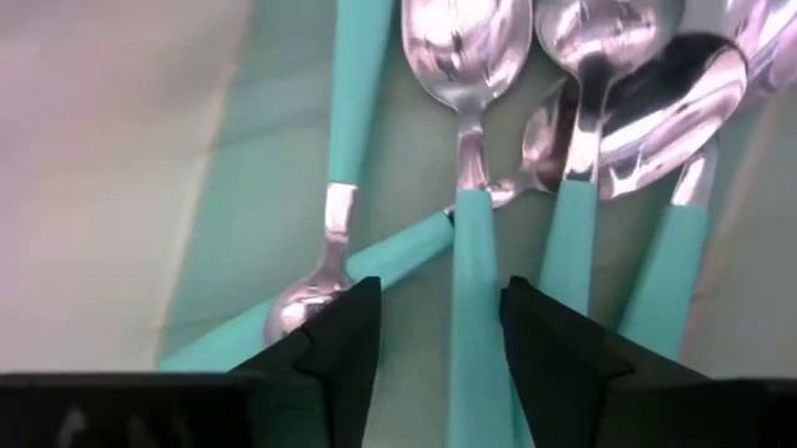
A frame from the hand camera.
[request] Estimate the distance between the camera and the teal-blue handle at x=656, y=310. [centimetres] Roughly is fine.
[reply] 11 centimetres
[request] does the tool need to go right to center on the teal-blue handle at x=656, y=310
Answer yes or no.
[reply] yes
